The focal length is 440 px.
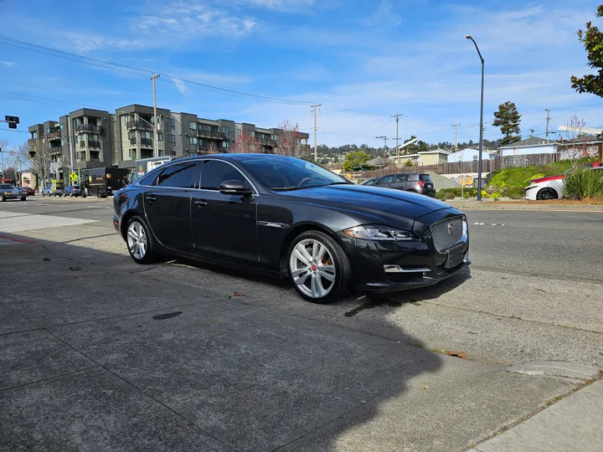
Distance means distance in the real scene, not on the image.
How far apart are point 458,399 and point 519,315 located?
1853mm

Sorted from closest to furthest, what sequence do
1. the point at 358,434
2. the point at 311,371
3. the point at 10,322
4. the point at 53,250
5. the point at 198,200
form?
the point at 358,434
the point at 311,371
the point at 10,322
the point at 198,200
the point at 53,250

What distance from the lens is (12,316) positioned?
3764 mm

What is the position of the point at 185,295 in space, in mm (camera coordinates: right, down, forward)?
(-1242, 740, 4684)

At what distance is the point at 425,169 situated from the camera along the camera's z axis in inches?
2025

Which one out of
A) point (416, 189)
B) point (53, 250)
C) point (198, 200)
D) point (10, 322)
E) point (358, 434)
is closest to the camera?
point (358, 434)

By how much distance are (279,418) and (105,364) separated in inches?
51.4

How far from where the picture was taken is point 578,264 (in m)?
5.86

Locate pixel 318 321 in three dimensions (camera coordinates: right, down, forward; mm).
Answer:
(149, 831, 3789)

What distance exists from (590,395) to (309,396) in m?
1.54

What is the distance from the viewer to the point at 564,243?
7426 mm

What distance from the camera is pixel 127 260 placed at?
7020 mm

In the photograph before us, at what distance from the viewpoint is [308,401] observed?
239 centimetres

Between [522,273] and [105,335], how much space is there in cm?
478

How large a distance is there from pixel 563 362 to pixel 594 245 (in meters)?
5.33

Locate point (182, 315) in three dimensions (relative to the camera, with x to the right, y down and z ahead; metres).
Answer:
(-1.06, 0.80, 3.90)

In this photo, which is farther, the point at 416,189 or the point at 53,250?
the point at 416,189

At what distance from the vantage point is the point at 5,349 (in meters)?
3.03

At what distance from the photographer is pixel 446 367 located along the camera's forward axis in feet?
9.43

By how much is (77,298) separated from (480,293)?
4.15 meters

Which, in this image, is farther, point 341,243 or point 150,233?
point 150,233

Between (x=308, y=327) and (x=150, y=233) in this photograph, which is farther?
(x=150, y=233)

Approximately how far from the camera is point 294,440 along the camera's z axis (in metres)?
2.03
